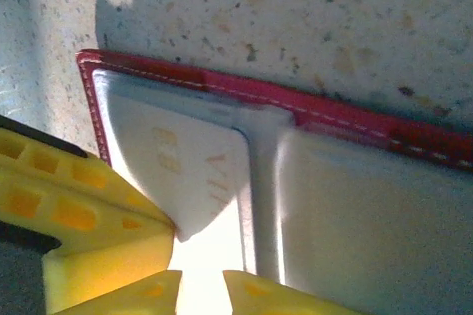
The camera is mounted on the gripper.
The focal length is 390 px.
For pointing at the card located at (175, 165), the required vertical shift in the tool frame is up.
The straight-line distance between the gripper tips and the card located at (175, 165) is 3.1 centimetres.
